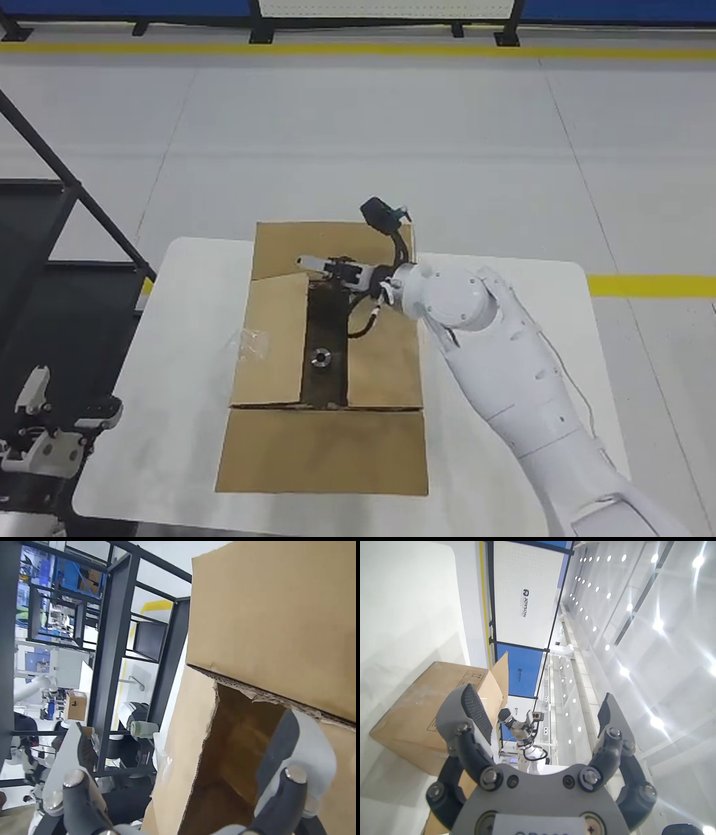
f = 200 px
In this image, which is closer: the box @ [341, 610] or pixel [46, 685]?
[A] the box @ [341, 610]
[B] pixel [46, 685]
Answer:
A
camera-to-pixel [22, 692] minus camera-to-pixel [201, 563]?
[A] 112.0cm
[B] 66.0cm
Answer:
A
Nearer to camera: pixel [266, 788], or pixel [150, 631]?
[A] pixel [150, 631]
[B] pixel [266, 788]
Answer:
B
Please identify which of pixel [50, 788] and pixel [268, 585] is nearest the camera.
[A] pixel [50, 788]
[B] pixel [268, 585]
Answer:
A
